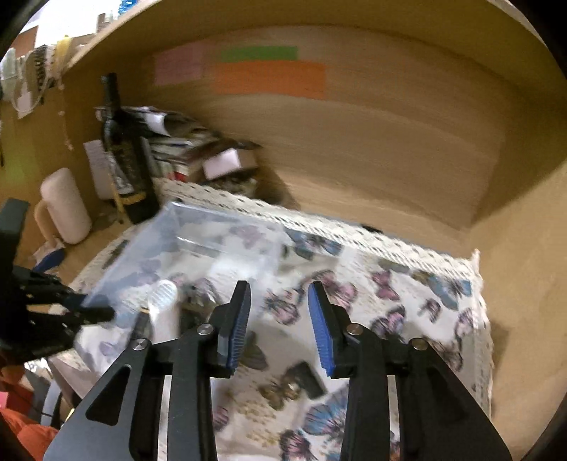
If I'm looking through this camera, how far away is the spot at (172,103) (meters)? approximately 0.380m
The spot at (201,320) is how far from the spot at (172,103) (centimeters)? approximately 44.6cm
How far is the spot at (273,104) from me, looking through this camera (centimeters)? approximately 32.4cm
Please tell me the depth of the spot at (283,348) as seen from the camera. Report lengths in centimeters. approximately 21.1cm
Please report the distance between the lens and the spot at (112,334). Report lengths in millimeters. approximately 193mm
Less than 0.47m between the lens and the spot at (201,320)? yes
